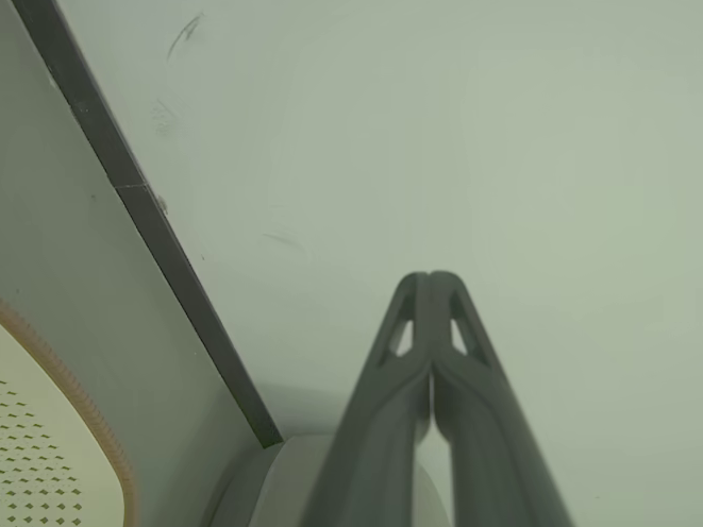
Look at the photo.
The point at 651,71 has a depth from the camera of 438 mm.
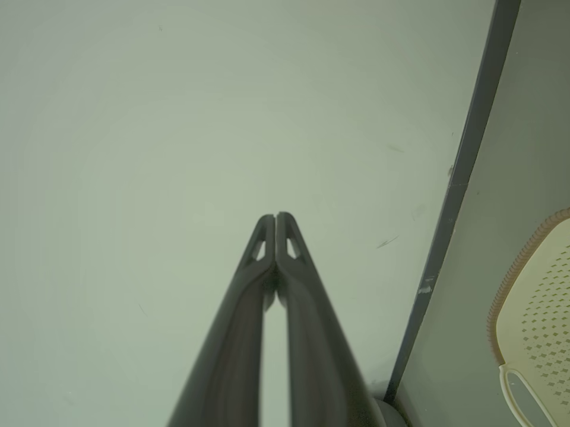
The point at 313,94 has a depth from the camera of 511 mm.
